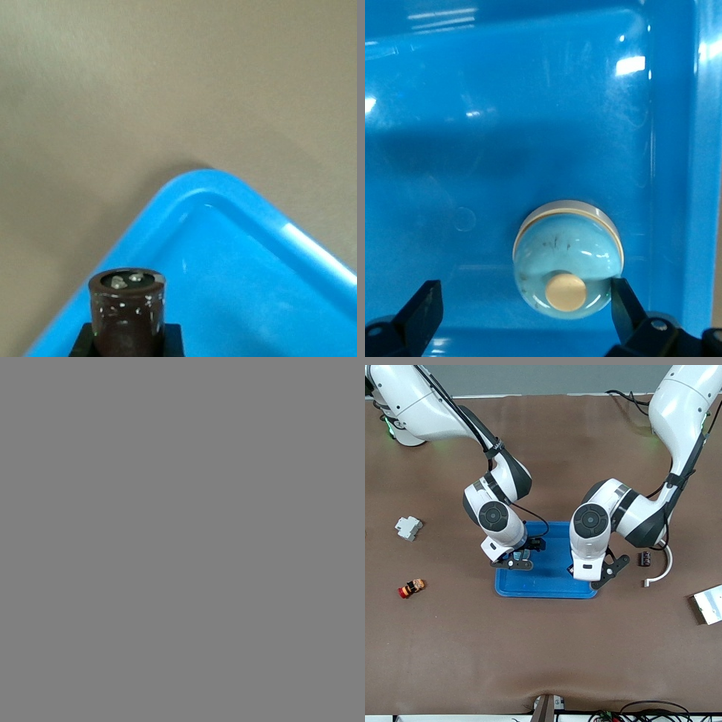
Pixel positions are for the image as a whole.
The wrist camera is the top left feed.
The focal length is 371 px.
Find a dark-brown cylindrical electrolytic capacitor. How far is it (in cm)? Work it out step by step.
Location: (128, 353)
Edge pixels: (98, 354), (163, 354)
Span in pixels = 163 − 98 = 65 px
Real span ≈ 2.4 cm
Depth = focal length × real span ÷ span in pixels = 371 × 2.4 ÷ 65 = 13.7 cm
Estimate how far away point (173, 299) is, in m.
0.264
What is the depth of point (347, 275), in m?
0.219
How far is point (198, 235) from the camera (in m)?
0.256
